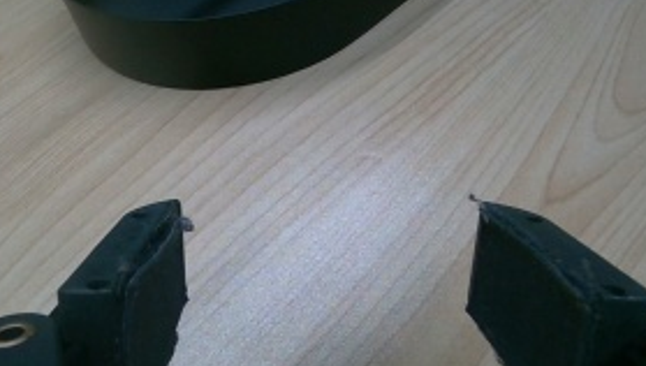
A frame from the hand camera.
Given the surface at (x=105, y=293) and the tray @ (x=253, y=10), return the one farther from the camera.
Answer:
the tray @ (x=253, y=10)
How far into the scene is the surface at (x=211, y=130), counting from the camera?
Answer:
roughly 17.9cm
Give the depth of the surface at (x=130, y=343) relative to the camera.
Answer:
roughly 6.8cm
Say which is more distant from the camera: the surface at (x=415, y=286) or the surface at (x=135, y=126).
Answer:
the surface at (x=135, y=126)
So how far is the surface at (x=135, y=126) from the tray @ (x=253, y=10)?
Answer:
roughly 6.1cm
